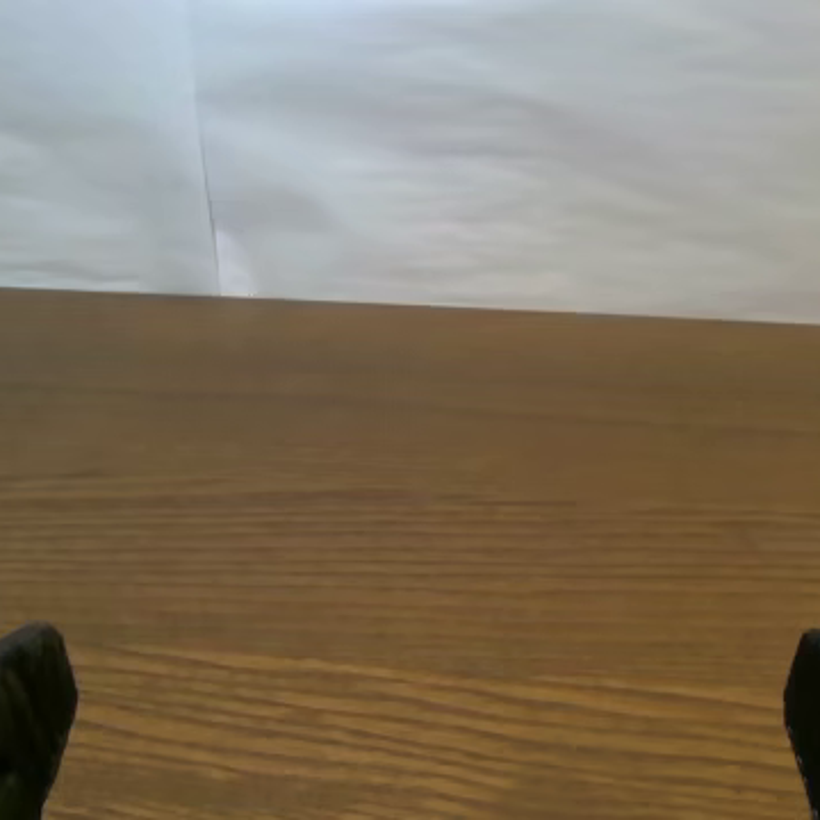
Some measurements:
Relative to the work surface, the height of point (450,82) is 18 cm.
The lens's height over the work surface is 25 cm.
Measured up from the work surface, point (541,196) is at 10 cm.
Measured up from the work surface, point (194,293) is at 0 cm.
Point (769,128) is 15 cm above the work surface.
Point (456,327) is 0 cm above the work surface.
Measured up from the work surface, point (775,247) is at 7 cm.
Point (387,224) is 7 cm above the work surface.
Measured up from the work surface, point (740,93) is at 18 cm.
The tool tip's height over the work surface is 17 cm.
